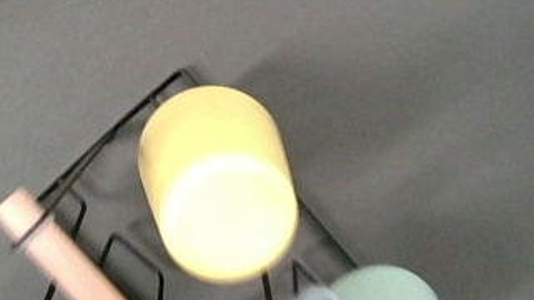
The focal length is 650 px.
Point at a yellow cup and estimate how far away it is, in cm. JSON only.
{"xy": [213, 167], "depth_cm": 25.7}
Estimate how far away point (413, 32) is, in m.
0.402
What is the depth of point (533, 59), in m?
0.407
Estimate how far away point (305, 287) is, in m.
0.427
